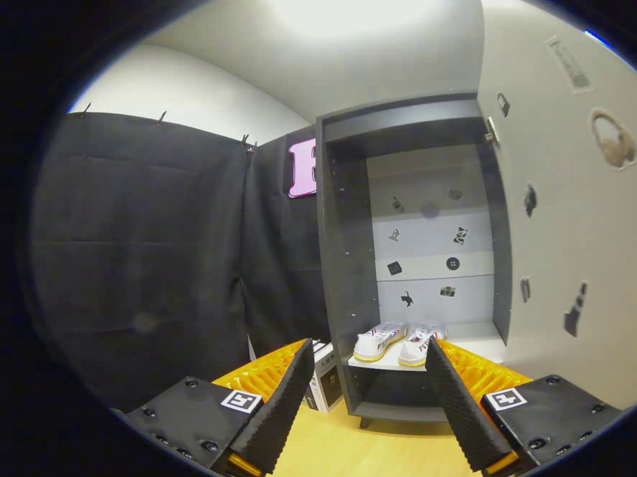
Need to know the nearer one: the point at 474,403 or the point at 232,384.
the point at 474,403
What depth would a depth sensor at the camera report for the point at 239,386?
about 83 millimetres
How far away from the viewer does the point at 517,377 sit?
about 59 millimetres
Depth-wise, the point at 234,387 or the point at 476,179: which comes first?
the point at 234,387
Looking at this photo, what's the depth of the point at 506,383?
about 58 millimetres
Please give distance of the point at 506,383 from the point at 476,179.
about 790 millimetres
